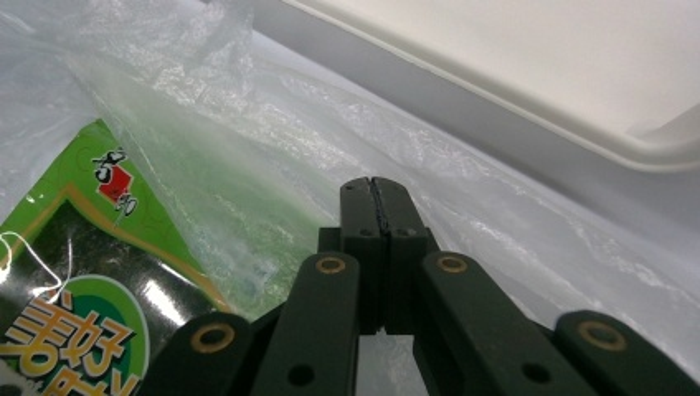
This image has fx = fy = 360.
Work out how far point (657, 177) is from the camera's viewpoint. Answer in cm. Round it. Format: JSON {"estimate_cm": 11}
how far away is point (317, 180) from the camera in this shot
Answer in cm. Round it. Format: JSON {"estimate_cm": 12}
What is the distance between the camera and point (542, 142), in cm? Round it. Format: JSON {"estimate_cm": 12}
Tell me which of point (108, 373) and point (314, 273) is more distant from the lens. Format: JSON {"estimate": "point (108, 373)"}
Does point (25, 377) sit beyond the 20 cm mark from the camera? Format: JSON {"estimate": false}
I want to know how far point (365, 210) is from the camera. Answer in cm. Round it. Format: JSON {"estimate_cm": 9}
